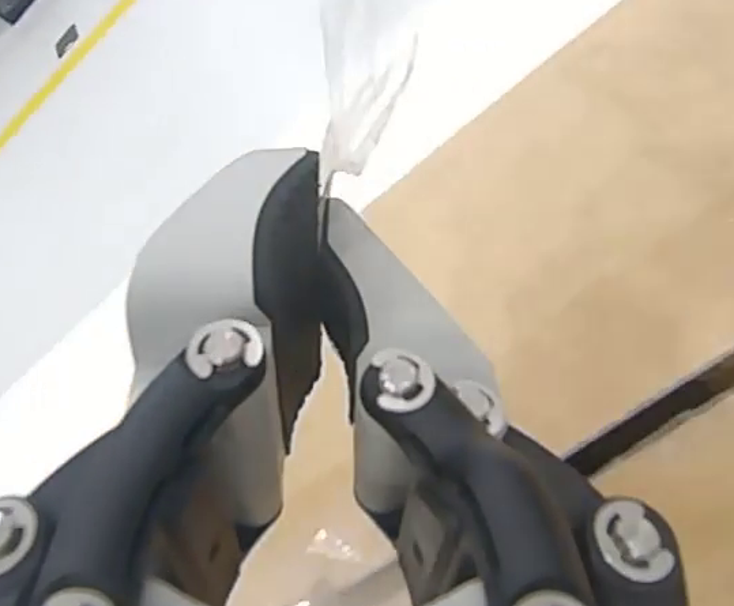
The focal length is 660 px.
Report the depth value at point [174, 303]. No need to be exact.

0.10 m.

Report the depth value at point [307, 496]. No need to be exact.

0.24 m.

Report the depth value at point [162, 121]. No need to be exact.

1.64 m.

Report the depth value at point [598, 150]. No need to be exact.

0.21 m.

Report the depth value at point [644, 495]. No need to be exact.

0.18 m.

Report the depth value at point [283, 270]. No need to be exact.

0.11 m.

